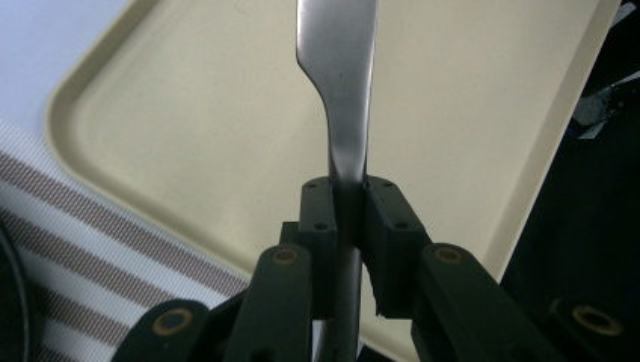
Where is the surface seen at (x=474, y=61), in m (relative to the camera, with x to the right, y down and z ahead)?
(0.113, -0.086, 0.235)

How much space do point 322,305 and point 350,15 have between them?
74mm

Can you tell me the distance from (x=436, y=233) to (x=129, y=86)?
203 millimetres

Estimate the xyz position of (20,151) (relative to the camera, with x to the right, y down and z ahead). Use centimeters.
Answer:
(-15.0, -1.4, 16.3)

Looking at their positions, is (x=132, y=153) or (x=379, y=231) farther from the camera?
(x=132, y=153)

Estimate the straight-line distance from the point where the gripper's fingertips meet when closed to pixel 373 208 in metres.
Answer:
0.025

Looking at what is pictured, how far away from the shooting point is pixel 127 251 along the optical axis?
168 mm

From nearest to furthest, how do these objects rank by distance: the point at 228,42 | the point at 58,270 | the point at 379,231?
the point at 379,231
the point at 58,270
the point at 228,42

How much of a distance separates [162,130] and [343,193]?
0.129m

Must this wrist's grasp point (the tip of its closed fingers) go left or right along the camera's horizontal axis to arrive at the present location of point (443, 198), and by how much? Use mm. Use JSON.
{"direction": "right", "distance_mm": 72}

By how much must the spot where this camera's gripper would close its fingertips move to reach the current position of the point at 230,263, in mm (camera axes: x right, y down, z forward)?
(-58, 38, 62)

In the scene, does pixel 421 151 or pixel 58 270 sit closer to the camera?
pixel 58 270

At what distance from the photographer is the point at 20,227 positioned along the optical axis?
0.159 m

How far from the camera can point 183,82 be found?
184 millimetres

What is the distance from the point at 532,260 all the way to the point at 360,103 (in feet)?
0.708

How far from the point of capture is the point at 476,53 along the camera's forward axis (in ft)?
0.773

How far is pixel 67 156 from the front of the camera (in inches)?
6.41

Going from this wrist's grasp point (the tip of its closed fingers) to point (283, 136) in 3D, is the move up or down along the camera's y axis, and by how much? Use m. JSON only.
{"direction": "up", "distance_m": 0.033}

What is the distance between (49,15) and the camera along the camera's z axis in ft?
0.569

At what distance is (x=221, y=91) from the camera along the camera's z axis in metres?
0.189

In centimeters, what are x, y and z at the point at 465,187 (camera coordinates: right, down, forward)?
(10.1, 0.5, 22.3)

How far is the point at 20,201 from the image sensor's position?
160 millimetres

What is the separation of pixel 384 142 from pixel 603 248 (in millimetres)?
190

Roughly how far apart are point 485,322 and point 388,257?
0.027 metres

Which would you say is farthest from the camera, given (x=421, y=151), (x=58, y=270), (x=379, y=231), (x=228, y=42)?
(x=421, y=151)

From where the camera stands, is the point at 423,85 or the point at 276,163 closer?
the point at 276,163

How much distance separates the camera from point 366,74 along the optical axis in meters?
0.089
